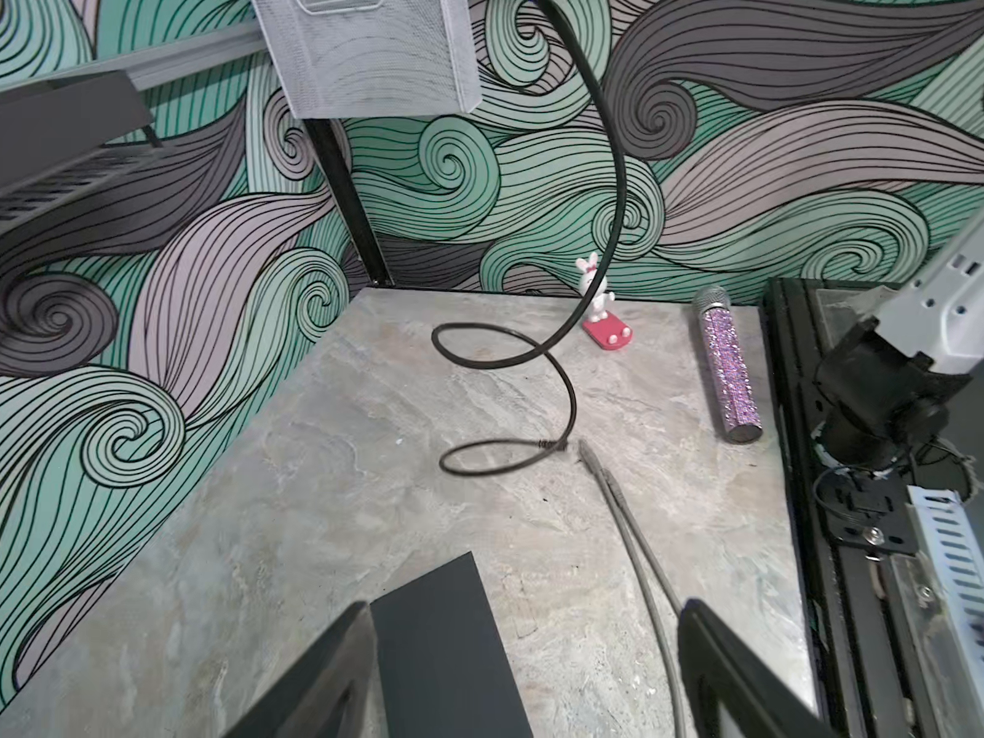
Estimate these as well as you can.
Robot: what's my move to the box at (x=441, y=652) in my own frame, on all axes in mm?

Move 67 mm to the left, 265 mm down and 158 mm forward.

